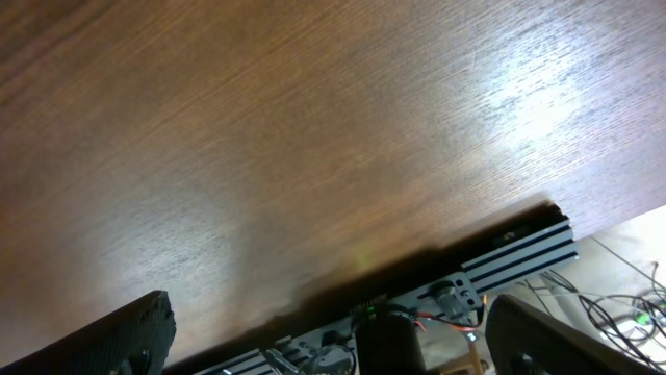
Query: Is point column 573, row 299 or is point column 317, row 48 the farther one from the camera? Reply in plain English.
Result: Point column 573, row 299 is deeper.
Query: dist point column 317, row 48 to point column 399, row 66 (inches)? Reply in plain English.
Result: It's about 2.3 in.
Query: How far does the camera sit from point column 409, row 333 (inches)? Reply in plain English.
Result: Maybe 12.5 in.
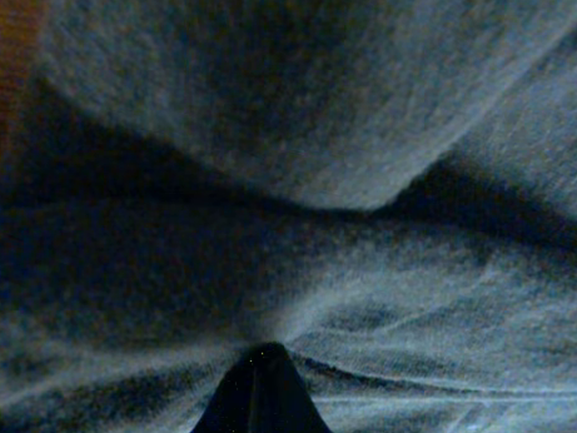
Query: Is point column 500, row 220 or is point column 242, row 119 the farther one from the camera? Reply in plain English.
Result: Point column 500, row 220 is deeper.
Query: dist point column 133, row 324 to point column 159, row 209 (inches)? Reply in plain English.
Result: It's about 0.9 in.
Query: How far does the camera sit from point column 71, row 134 (inches)? Reply in plain English.
Result: Maybe 2.6 in.
